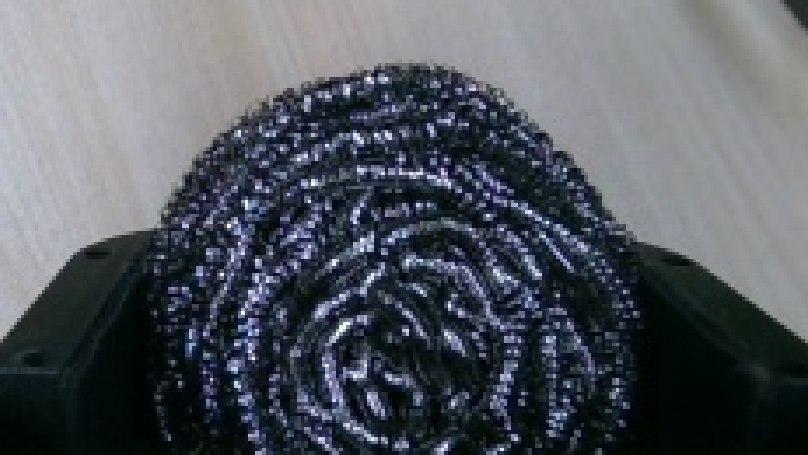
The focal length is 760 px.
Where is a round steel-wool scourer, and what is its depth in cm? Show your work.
Position in the image: (390, 264)
Edges: (159, 341), (631, 341)
Span in pixels = 631 - 159 = 472 px
Actual span ≈ 4.5 cm
Distance from the camera = focal length × actual span / span in pixels = 760 × 4.5 / 472 = 7.2 cm
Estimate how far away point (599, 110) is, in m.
0.151
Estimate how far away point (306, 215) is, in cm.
6.9
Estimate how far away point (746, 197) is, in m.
0.150
